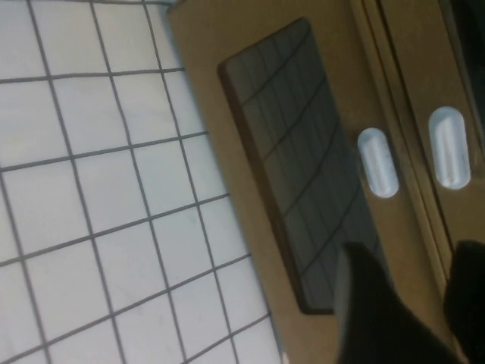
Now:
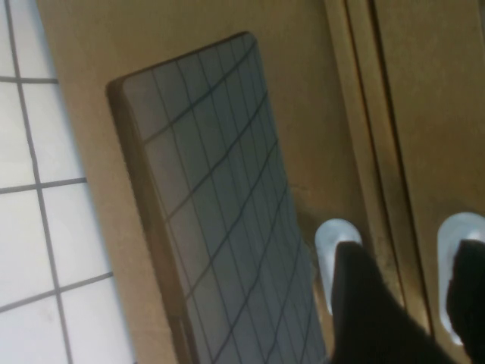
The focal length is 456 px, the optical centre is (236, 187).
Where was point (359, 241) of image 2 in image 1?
[384, 138]
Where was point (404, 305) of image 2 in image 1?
[414, 173]
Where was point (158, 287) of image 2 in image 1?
[261, 197]
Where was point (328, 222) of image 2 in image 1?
[364, 131]
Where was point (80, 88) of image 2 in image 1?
[200, 70]
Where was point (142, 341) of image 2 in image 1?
[253, 237]
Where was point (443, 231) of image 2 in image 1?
[431, 122]
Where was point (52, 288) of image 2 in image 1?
[194, 202]
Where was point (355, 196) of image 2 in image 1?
[379, 110]
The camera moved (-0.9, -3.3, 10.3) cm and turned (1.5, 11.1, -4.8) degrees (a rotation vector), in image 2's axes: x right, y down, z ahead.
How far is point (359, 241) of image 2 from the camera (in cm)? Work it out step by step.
In image 1: (384, 138)
Lens distortion: small
Without the rotation = (384, 138) rotated by (-1.5, -11.1, 4.8) degrees = (294, 160)
Parallax in y = 160 - 241 = -81 px
Pixels from centre = 160 - 187 = -27 px
Depth = (focal length * move down - pixels from centre * move ahead) / parallax = (456 * (-3.3) - (-27) * 10.3) / (-81) = (-1504.8 - (-278.1)) / (-81) = -1226.7 / (-81) = 15.1 cm
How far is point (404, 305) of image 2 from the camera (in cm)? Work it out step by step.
In image 1: (414, 173)
Lens distortion: small
Without the rotation = (414, 173) rotated by (-1.5, -11.1, 4.8) degrees = (318, 196)
Parallax in y = 196 - 305 = -109 px
Pixels from centre = 196 - 187 = 9 px
Depth = (focal length * move down - pixels from centre * move ahead) / parallax = (456 * (-3.3) - 9 * 10.3) / (-109) = (-1504.8 - 92.7) / (-109) = -1597.5 / (-109) = 14.7 cm
